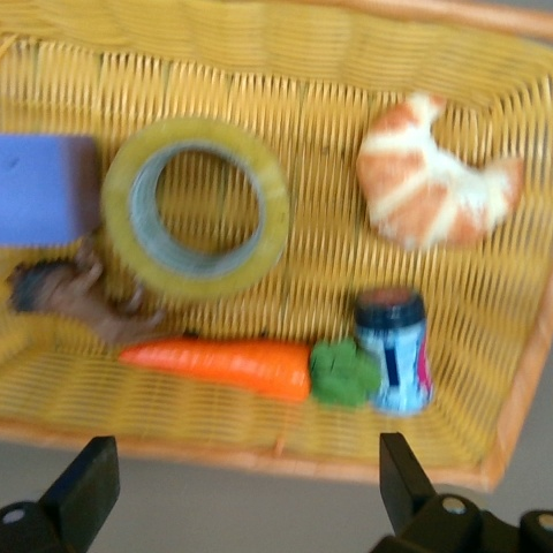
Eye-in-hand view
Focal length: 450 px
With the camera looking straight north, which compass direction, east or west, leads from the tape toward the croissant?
east

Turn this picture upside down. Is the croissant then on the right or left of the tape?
left

